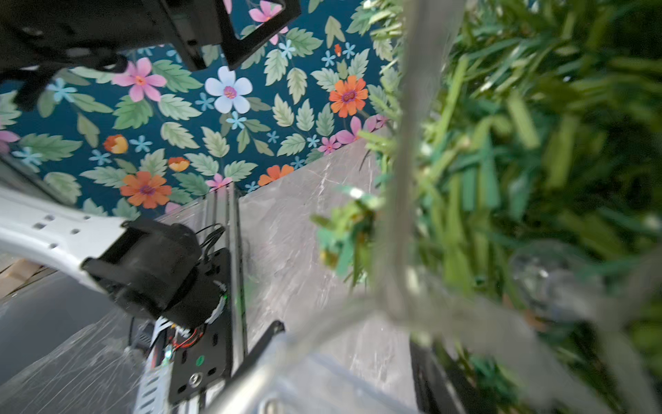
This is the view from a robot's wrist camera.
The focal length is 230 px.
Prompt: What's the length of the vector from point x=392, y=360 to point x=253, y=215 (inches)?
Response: 14.0 in

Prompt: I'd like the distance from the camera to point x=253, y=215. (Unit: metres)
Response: Maybe 0.475 m.

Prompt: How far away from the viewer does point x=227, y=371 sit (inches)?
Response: That's 10.7 in.

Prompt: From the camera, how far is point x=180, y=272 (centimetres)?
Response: Roughly 25.5 cm.

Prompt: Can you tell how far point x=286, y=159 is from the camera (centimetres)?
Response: It's 61.3 cm away.

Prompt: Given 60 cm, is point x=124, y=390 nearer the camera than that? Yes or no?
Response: yes

